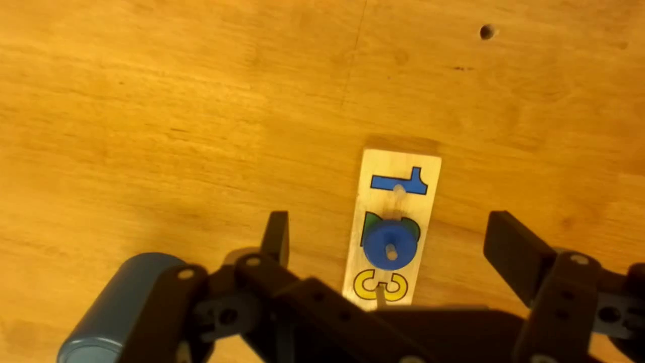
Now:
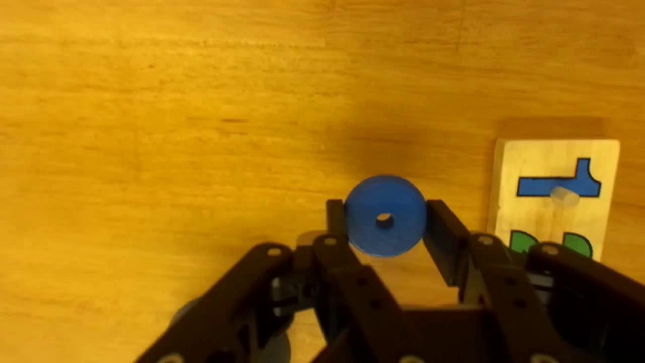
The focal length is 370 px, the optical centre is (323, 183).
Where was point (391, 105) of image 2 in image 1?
[293, 135]
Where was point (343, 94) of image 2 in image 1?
[260, 123]
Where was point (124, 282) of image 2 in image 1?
[85, 236]
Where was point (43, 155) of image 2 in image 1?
[31, 134]
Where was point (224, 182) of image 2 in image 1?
[169, 173]
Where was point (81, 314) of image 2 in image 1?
[50, 256]
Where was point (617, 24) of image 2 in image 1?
[447, 105]
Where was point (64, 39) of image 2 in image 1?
[57, 53]
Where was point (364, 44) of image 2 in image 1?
[277, 91]
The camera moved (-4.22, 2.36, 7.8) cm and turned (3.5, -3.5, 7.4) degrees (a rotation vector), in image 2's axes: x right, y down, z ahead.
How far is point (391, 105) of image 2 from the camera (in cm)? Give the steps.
Match in image 1: (293, 135)
Lens distortion: small
Without the rotation = (293, 135) rotated by (-3.5, 3.5, -7.4) degrees = (311, 161)
Shift in x = 311 - 391 = -80 px
Pixels from centre = 311 - 323 = -12 px
Depth = (focal length * move right - pixels from centre * move ahead) / shift = (370 * (-4.22) - (-12) * 7.8) / (-80) = (-1561.4 - (-93.6)) / (-80) = -1467.8 / (-80) = 18.3 cm
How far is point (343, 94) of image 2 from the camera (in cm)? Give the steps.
Match in image 1: (260, 123)
Lens distortion: small
Without the rotation = (260, 123) rotated by (-3.5, 3.5, -7.4) degrees = (278, 153)
Shift in x = 278 - 343 = -65 px
Pixels from centre = 278 - 323 = -45 px
Depth = (focal length * move right - pixels from centre * move ahead) / shift = (370 * (-4.22) - (-45) * 7.8) / (-65) = (-1561.4 - (-351)) / (-65) = -1210.4 / (-65) = 18.6 cm
